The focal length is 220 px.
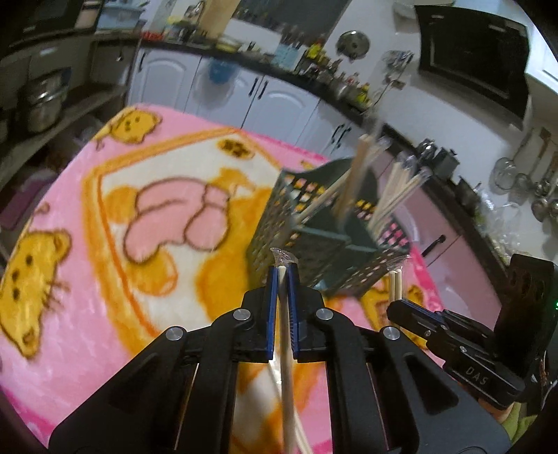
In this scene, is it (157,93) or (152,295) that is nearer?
(152,295)

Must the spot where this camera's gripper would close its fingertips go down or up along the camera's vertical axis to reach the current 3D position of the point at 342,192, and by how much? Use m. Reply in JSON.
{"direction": "up", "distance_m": 0.064}

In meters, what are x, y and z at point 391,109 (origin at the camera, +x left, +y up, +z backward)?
(-0.883, 0.887, -1.348)

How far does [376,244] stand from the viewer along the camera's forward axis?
0.709 ft

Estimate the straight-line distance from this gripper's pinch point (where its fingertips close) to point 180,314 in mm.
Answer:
121

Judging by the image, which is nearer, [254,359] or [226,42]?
[254,359]

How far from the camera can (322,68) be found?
4.807 ft

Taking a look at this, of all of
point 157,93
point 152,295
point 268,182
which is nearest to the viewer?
point 152,295

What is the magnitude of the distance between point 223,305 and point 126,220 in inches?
6.26

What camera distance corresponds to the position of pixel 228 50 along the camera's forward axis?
1153mm

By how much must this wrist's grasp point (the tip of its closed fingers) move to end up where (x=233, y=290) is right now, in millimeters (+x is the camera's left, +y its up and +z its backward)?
(50, -41, -97)

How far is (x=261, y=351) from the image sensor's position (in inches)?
2.57

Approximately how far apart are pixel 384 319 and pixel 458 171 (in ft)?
3.603

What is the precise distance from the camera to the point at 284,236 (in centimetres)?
17.7

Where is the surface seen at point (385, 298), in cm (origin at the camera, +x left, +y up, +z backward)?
(-18.4, -13.1, -32.1)

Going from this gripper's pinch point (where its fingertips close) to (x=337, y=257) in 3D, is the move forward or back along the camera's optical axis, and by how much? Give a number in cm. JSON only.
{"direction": "forward", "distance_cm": 7.4}

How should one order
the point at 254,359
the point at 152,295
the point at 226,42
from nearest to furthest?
the point at 254,359 → the point at 152,295 → the point at 226,42

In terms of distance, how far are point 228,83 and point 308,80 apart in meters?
0.680

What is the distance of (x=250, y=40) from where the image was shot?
1.269 meters

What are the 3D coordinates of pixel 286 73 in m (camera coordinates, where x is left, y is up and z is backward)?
(-0.054, 1.005, -1.199)

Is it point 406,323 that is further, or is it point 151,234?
point 151,234

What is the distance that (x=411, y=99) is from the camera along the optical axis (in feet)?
3.847

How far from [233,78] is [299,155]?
90.4 centimetres

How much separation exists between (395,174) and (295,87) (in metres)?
1.231

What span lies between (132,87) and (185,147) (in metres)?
1.172

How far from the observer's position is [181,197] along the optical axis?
0.952 feet

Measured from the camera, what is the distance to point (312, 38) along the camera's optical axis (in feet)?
4.377
